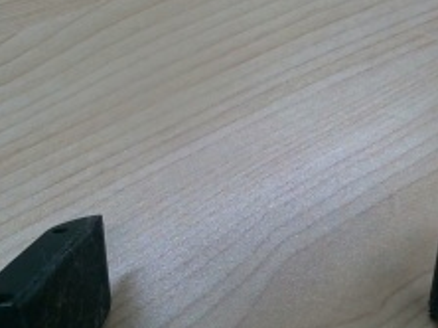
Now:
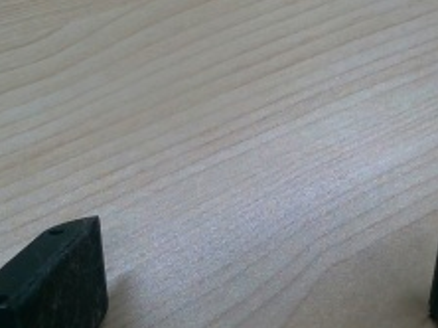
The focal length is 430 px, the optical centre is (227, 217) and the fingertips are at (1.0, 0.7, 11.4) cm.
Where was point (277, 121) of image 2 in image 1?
[234, 116]
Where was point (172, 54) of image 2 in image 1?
[129, 55]
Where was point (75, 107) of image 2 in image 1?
[33, 113]
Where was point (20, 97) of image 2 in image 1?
out of view
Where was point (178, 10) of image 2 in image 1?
[134, 12]
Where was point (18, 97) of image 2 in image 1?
out of view
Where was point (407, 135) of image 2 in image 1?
[362, 122]
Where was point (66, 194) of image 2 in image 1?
[25, 200]
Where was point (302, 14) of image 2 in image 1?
[257, 10]
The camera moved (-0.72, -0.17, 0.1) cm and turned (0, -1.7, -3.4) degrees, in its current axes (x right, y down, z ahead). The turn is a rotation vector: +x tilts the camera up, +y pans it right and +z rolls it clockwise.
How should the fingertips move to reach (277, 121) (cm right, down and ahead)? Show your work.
Match in image 1: (234, 116)
Lens distortion: small
Corrected for the turn = (234, 116) rotated by (0, 1.7, 3.4) degrees = (253, 117)
Parallax in x = 253 − 277 = -24 px
Pixels from centre = 253 − 227 = 26 px
Depth = (focal length × move right − pixels from centre × move ahead) ÷ parallax = (430 × (-0.72) − 26 × 0.1) ÷ (-24) = (-309.6 − 2.6) ÷ (-24) = -312.2 ÷ (-24) = 13.0 cm
Right of the camera = (x − centre x) × depth ÷ focal length = (277 − 227) × 13.0 ÷ 430 = 1.5 cm
Down from the camera = (y − centre y) × depth ÷ focal length = (121 − 217) × 13.0 ÷ 430 = -2.9 cm
Offset = (right, down, depth) − fingertips = (1.5, -2.9, 13.0) − (1.0, 0.7, 11.4) = (0.5, -3.6, 1.6) cm
If I closed now, would that point be between the fingertips? no
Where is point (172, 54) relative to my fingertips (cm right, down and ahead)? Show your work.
Match in image 1: (129, 55)
Lens distortion: small
Corrected for the turn = (129, 55) rotated by (0, 1.7, 3.4) degrees = (152, 51)
Parallax in x = 152 − 172 = -20 px
Pixels from centre = 152 − 227 = -75 px
Depth = (focal length × move right − pixels from centre × move ahead) ÷ parallax = (430 × (-0.72) − (-75) × 0.1) ÷ (-20) = (-309.6 − (-7.5)) ÷ (-20) = -302.1 ÷ (-20) = 15.1 cm
Right of the camera = (x − centre x) × depth ÷ focal length = (172 − 227) × 15.1 ÷ 430 = -1.9 cm
Down from the camera = (y − centre y) × depth ÷ focal length = (54 − 217) × 15.1 ÷ 430 = -5.7 cm
Offset = (right, down, depth) − fingertips = (-1.9, -5.7, 15.1) − (1.0, 0.7, 11.4) = (-2.9, -6.4, 3.7) cm
If I closed now, would that point be between the fingertips? no
